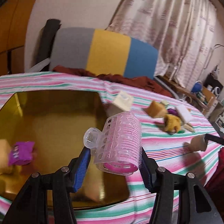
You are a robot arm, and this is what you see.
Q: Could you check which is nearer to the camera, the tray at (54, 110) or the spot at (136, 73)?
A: the tray at (54, 110)
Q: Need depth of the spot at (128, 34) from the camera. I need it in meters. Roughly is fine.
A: 0.98 m
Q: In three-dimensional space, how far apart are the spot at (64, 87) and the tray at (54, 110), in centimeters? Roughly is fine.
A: 13 cm
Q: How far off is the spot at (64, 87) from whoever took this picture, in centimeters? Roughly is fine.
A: 37 cm
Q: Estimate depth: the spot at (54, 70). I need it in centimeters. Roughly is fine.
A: 49 cm
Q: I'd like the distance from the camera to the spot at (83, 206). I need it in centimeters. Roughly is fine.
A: 11 cm
